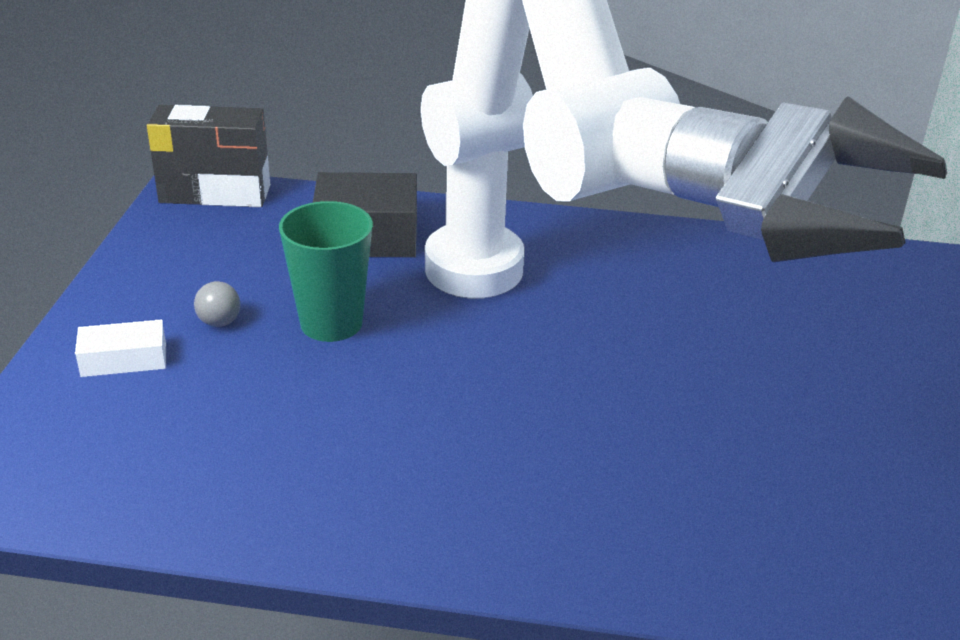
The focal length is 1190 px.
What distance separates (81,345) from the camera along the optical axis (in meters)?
1.06

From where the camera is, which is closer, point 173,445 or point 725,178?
point 725,178

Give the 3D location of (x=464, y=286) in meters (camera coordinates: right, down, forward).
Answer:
(-0.015, -0.033, 1.166)

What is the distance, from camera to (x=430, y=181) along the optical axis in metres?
3.11

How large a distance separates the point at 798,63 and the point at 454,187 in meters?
2.50

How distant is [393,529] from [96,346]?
335mm

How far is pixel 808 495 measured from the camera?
0.96m

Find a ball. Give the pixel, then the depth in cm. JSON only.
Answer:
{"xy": [217, 304], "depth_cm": 110.1}

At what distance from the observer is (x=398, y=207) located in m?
1.21

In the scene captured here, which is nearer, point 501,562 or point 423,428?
point 501,562

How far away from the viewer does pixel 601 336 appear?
1.13 meters

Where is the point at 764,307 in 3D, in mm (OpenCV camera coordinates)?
(282, -12, 1180)

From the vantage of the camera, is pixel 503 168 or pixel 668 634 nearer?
pixel 668 634

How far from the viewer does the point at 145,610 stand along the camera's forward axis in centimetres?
193.3

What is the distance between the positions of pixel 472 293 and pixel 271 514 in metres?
0.34

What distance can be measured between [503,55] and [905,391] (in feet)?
1.54

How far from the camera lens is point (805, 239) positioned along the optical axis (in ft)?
2.24

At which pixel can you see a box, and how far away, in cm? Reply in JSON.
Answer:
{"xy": [209, 155], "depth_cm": 127.5}

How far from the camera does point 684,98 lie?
3.56m
